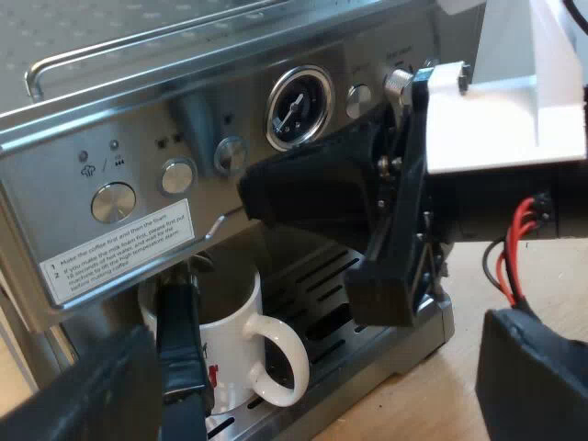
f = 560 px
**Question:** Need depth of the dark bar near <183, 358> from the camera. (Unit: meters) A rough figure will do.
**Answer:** 0.27

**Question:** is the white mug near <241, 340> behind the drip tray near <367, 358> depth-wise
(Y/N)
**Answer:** N

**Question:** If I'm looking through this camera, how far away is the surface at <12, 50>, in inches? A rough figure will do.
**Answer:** 9

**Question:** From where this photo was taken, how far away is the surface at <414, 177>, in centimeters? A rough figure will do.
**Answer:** 19

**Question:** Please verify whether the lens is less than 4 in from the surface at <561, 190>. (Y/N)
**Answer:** N

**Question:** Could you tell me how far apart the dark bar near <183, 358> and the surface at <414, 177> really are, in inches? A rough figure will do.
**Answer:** 6

